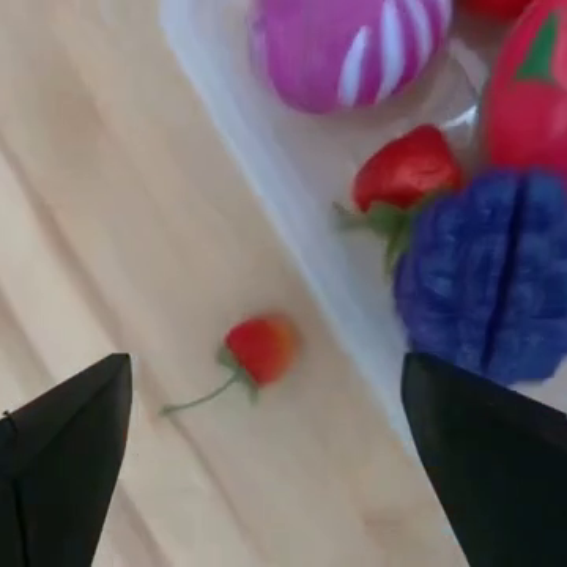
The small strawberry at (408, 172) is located 7.4 centimeters from the end effector's fingertips.
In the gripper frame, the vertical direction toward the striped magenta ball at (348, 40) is up.
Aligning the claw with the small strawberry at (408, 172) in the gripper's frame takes 4.3 centimeters right and 3.6 centimeters up.
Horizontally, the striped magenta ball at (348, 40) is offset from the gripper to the right.
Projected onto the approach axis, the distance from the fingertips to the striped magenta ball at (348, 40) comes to 4.5 centimeters.
